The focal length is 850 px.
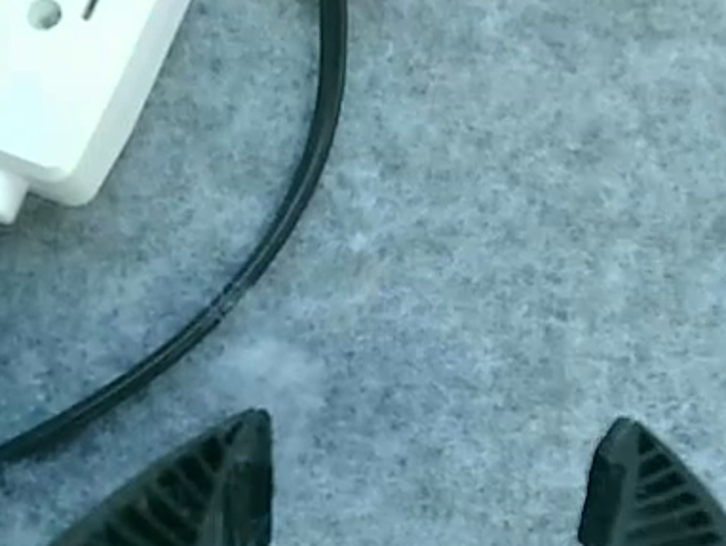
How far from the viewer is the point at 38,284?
0.147 metres

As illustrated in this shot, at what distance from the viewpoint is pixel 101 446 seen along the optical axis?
14.1 cm

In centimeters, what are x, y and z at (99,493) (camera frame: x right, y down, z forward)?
(-4.3, 3.6, 14.0)

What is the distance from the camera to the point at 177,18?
0.154 meters

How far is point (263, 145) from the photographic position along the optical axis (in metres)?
0.159

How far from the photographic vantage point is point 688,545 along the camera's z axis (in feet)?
0.322

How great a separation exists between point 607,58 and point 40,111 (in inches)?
4.25

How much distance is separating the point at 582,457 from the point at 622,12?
0.089 meters

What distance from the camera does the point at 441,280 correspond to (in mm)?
158

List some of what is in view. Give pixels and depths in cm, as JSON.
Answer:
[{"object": "worktop", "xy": [694, 111], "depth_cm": 17.3}, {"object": "single socket", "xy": [52, 39], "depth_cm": 14.0}]

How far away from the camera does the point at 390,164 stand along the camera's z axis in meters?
0.162

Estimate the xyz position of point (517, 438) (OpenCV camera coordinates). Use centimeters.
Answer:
(2.8, 2.9, 15.3)

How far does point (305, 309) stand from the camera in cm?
15.3

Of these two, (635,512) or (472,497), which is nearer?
(635,512)

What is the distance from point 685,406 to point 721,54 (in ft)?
0.237

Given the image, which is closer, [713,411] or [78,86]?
[78,86]

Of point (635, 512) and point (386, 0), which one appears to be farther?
point (386, 0)
